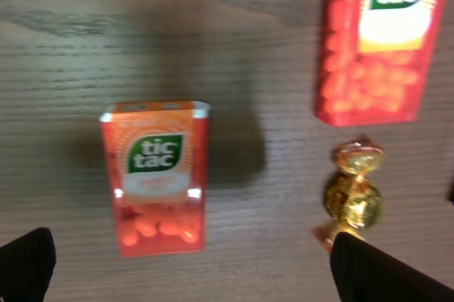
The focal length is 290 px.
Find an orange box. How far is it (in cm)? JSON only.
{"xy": [153, 131], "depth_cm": 10.6}
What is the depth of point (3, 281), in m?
0.08
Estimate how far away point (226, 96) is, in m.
0.12
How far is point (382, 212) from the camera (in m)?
0.14
